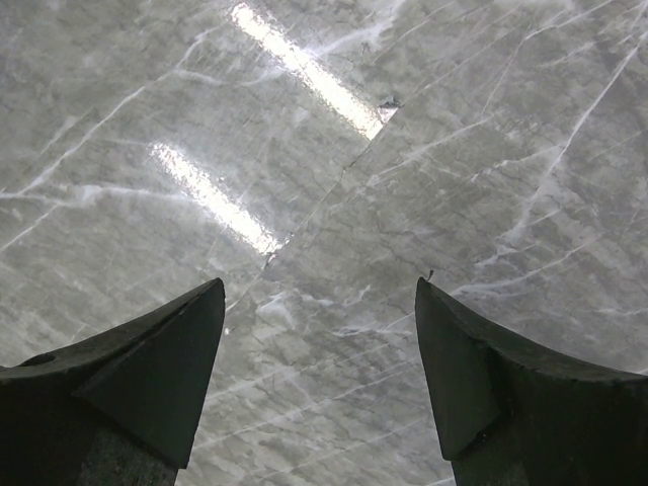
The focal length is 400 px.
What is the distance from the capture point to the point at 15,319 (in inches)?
10.65

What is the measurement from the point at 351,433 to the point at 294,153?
0.567 feet

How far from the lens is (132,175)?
239 mm

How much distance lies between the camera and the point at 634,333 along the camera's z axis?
21.0cm

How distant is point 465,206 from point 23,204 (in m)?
0.27

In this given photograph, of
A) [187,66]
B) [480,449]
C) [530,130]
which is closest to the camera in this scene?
[480,449]

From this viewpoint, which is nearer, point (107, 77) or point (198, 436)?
point (107, 77)

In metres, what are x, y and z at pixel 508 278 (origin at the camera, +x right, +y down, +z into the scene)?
(0.096, 0.021, 0.216)

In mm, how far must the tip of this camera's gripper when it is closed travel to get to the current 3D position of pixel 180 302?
50

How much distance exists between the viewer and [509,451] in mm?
71

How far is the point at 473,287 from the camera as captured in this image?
21.9cm

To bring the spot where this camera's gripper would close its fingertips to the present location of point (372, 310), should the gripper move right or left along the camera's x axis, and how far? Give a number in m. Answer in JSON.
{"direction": "right", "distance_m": 0.028}

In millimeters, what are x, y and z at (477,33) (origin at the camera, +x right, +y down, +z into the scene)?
(73, -104, 198)

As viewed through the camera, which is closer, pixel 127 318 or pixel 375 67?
pixel 375 67

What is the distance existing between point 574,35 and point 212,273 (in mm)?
231

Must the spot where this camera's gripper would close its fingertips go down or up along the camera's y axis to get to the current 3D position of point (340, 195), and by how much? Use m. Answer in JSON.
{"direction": "up", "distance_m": 0.044}

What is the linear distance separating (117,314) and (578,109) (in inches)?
11.49

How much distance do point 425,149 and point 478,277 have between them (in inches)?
2.98

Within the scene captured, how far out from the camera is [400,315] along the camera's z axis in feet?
0.75

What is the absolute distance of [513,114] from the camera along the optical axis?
0.662 ft

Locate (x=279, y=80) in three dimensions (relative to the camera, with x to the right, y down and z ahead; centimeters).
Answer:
(-2.8, -8.8, 21.7)

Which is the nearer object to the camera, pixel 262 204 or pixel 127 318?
pixel 262 204

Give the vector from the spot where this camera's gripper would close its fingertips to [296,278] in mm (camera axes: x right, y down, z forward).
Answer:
(-16, 4, 85)

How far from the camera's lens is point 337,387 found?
241 mm

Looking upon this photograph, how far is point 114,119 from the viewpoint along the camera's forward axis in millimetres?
235

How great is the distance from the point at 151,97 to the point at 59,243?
0.374ft

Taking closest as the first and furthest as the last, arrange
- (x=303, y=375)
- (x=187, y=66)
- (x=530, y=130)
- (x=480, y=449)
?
(x=480, y=449), (x=530, y=130), (x=187, y=66), (x=303, y=375)
